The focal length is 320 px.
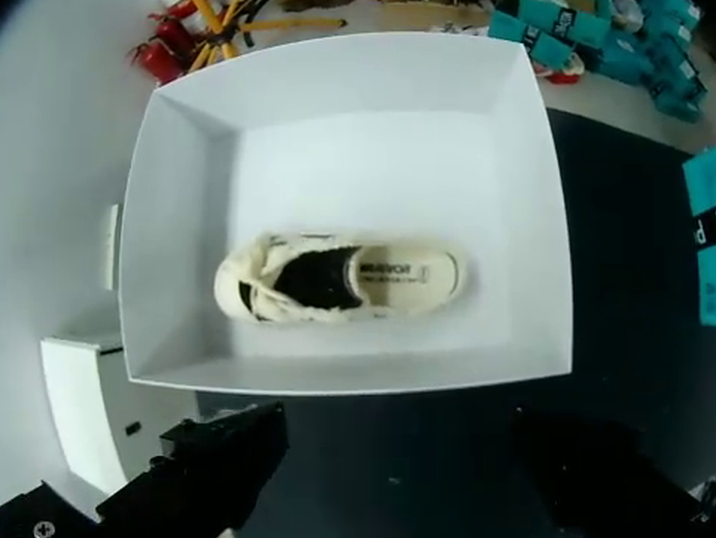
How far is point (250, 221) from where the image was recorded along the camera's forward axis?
36.9 cm

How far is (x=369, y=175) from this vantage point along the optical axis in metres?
0.355

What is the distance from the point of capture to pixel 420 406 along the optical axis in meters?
0.327

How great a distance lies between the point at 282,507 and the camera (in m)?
0.336

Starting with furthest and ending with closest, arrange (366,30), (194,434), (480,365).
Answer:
1. (366,30)
2. (480,365)
3. (194,434)

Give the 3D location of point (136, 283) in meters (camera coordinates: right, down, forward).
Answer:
(-0.220, 0.008, 0.254)

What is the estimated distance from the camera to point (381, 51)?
0.243m

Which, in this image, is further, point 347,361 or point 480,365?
point 347,361

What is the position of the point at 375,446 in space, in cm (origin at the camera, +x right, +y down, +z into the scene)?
(1.7, 20.7, 32.9)

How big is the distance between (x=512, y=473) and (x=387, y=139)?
1.472 feet

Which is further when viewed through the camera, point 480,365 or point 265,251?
point 265,251

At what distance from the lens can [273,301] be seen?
10.75 inches

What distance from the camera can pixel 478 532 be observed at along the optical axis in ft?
0.980

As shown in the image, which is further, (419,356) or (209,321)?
(209,321)

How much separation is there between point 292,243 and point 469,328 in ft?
0.681

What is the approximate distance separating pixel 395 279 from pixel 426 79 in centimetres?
21.8

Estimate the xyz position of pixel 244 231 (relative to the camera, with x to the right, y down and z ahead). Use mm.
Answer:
(-139, -47, 369)

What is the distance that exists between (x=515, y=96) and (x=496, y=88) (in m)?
0.049

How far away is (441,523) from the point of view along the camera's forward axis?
308mm

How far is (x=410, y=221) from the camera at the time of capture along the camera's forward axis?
1.132ft

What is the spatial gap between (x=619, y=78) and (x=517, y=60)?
1.692 m

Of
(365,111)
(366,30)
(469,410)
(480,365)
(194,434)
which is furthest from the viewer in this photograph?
(366,30)

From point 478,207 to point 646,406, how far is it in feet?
1.293
